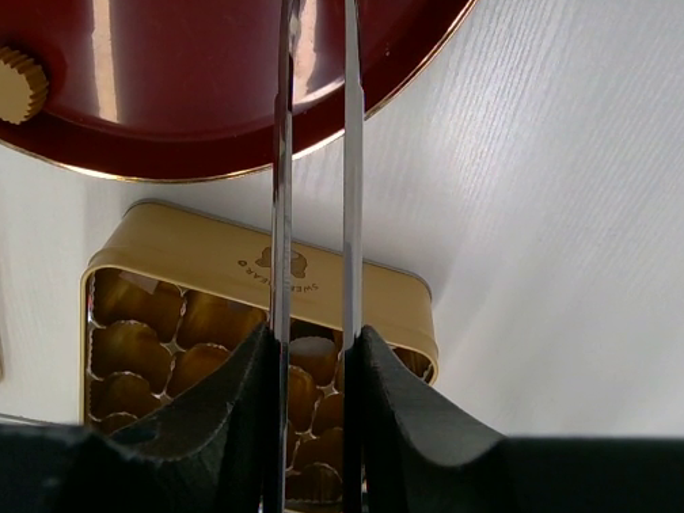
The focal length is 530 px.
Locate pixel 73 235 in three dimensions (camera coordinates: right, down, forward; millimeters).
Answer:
(-154, -12, 300)

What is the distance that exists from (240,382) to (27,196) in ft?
0.82

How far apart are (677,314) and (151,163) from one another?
0.984 feet

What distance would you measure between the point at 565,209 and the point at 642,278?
67mm

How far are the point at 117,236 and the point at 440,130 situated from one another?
0.16 m

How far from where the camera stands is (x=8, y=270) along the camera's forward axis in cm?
31.9

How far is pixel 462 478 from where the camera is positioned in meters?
0.04

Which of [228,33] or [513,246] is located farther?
[513,246]

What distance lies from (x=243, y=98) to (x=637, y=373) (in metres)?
0.29

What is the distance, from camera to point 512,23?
222 millimetres

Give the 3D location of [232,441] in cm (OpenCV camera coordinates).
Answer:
(-1.4, 2.4, 6.7)

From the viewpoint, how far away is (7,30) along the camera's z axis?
0.23 m

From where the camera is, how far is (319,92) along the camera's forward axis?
0.780 feet

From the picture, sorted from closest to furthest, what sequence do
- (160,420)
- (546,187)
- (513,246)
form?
1. (160,420)
2. (546,187)
3. (513,246)

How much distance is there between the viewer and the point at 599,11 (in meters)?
0.22

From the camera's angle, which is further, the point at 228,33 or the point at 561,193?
the point at 561,193

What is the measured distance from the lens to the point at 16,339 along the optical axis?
35.5 centimetres

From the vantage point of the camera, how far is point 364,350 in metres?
0.12

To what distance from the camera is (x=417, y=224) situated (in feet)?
0.93

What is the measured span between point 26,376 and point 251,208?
23.7 centimetres

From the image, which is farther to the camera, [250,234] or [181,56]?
[250,234]

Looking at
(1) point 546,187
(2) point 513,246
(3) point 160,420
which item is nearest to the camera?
(3) point 160,420

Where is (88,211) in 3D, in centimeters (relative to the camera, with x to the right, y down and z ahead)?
(-14.0, -2.5, 28.9)
